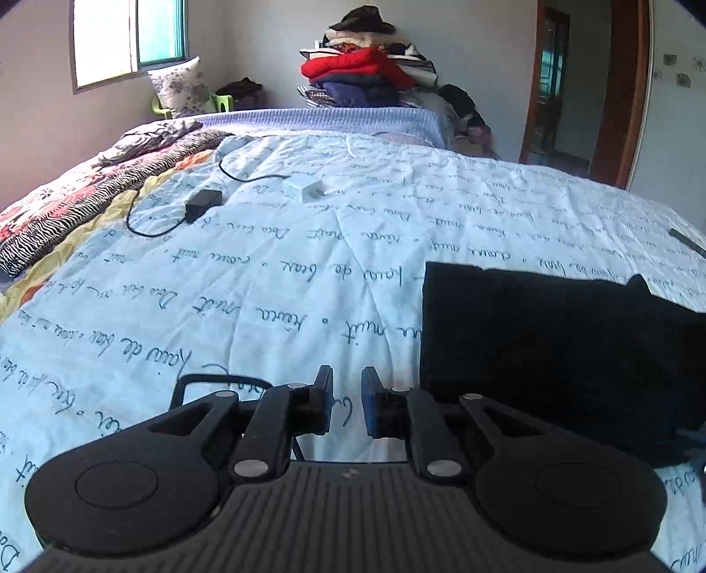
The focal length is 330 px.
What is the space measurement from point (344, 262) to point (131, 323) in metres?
0.205

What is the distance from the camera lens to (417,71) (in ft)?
6.106

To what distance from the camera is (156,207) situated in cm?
47.2

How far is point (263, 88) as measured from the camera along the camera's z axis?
8.445 ft

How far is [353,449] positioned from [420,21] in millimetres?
2800

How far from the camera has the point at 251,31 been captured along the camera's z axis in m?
2.222

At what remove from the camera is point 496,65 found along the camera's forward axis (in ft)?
6.162

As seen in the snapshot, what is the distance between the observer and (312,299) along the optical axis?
269 millimetres

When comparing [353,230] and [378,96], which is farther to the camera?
[378,96]

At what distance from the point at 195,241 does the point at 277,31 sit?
116.87 inches

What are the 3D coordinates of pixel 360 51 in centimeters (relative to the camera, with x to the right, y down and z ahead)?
(8.4, -154.7, 168.2)

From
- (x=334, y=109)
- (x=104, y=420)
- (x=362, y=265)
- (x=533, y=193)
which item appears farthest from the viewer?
(x=334, y=109)

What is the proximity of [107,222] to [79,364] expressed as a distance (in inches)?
14.14

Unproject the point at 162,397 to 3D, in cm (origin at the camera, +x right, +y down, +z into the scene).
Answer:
(-12.5, 7.0, 18.8)

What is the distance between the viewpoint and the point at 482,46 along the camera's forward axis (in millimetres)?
1819

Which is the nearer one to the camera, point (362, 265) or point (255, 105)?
point (362, 265)

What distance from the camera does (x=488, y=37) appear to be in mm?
1750

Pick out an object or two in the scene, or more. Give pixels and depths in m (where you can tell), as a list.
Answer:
- script-printed bedspread [308, 247]: 0.334 m
- wooden doorway [573, 88]: 2.510 m
- window [129, 42]
